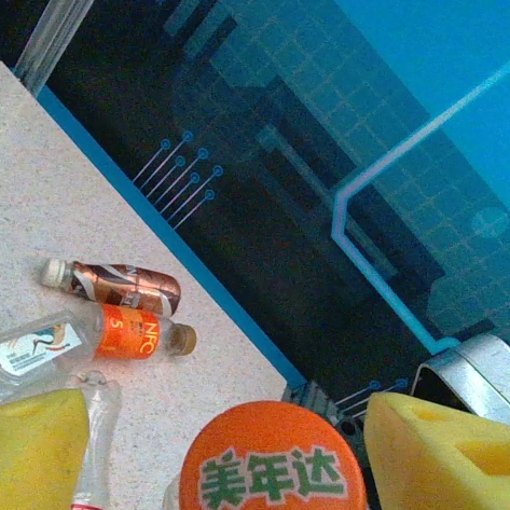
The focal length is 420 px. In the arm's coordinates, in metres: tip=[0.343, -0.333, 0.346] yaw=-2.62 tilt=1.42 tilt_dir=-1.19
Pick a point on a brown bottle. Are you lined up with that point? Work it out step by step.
Brown bottle: at (115, 285)
Where the gripper would land, going straight down: (225, 412)
Gap right in the picture ≈ 0.067 m (measured in the arm's xy plane; from this camera angle, the point appears left of the landing spot)
Gap up in the picture ≈ 0.313 m
Picture right, in the arm's axes = (cos(yaw), sin(yaw)) = (cos(-2.62), sin(-2.62)) = (-0.867, -0.498)
Picture up, in the arm's axes = (-sin(yaw), cos(yaw)) = (0.498, -0.867)
Move = gap right × picture right + gap up × picture up = 0.067 × (-0.867, -0.498) + 0.313 × (0.498, -0.867) = (0.098, -0.305) m
Goal = tip + move = (0.343, -0.333) + (0.098, -0.305) = (0.441, -0.638) m
Length of the move = √(0.098² + (-0.305)²) = 0.320 m
Lined up (within 0.02 m)? 0.320 ≥ 0.02, so no
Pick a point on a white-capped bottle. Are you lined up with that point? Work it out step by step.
White-capped bottle: at (39, 350)
Where the gripper would land, going straight down: (225, 412)
Gap right in the picture ≈ 0.015 m (measured in the arm's xy plane; from this camera angle, the point appears left of the landing spot)
Gap up in the picture ≈ 0.182 m
Picture right, in the arm's axes = (cos(yaw), sin(yaw)) = (cos(-2.62), sin(-2.62)) = (-0.867, -0.498)
Picture up, in the arm's axes = (-sin(yaw), cos(yaw)) = (0.498, -0.867)
Move = gap right × picture right + gap up × picture up = 0.015 × (-0.867, -0.498) + 0.182 × (0.498, -0.867) = (0.078, -0.165) m
Goal = tip + move = (0.343, -0.333) + (0.078, -0.165) = (0.421, -0.498) m
Length of the move = √(0.078² + (-0.165)²) = 0.183 m
Lined up (within 0.02 m)? 0.183 ≥ 0.02, so no
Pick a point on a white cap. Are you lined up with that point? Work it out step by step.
White cap: at (53, 272)
Where the gripper would land, going straight down: (225, 412)
Gap right in the picture ≈ -0.001 m
Gap up in the picture ≈ 0.300 m
Picture right, in the arm's axes = (cos(yaw), sin(yaw)) = (cos(-2.62), sin(-2.62)) = (-0.867, -0.498)
Picture up, in the arm's axes = (-sin(yaw), cos(yaw)) = (0.498, -0.867)
Move = gap right × picture right + gap up × picture up = -0.001 × (-0.867, -0.498) + 0.300 × (0.498, -0.867) = (0.150, -0.260) m
Goal = tip + move = (0.343, -0.333) + (0.150, -0.260) = (0.493, -0.593) m
Length of the move = √(0.150² + (-0.260)²) = 0.300 m
Lined up (within 0.02 m)? 0.300 ≥ 0.02, so no
